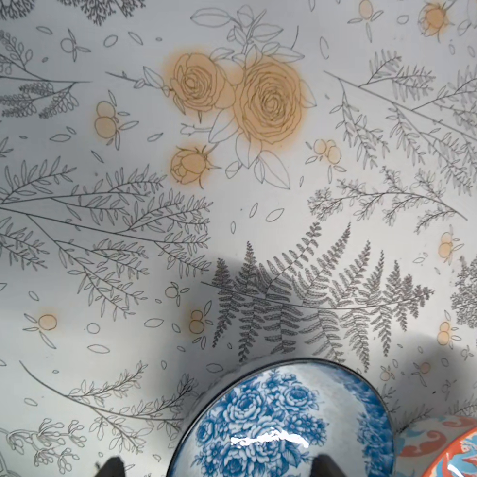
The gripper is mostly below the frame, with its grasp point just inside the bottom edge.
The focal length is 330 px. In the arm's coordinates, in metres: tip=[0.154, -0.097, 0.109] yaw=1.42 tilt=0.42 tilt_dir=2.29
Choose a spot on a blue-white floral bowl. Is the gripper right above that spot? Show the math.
Blue-white floral bowl: pixel (279, 415)
Where the gripper would land: (166, 351)
Error right in the picture ≈ 0.067 m
Error up in the picture ≈ -0.040 m
Picture right, in the arm's axes = (cos(yaw), sin(yaw)) = (cos(1.42), sin(1.42)) = (0.150, 0.989)
Picture up, in the arm's axes = (-sin(yaw), cos(yaw)) = (-0.989, 0.150)
Move = error right × picture right + error up × picture up = 0.067 × (0.150, 0.989) + (-0.040) × (-0.989, 0.150) = (0.050, 0.060) m
Goal = tip + move = (0.154, -0.097) + (0.050, 0.060) = (0.204, -0.037) m
Distance to move = √(0.050² + 0.060²) = 0.078 m
Lined up (within 0.02 m)? 0.078 ≥ 0.02, so no
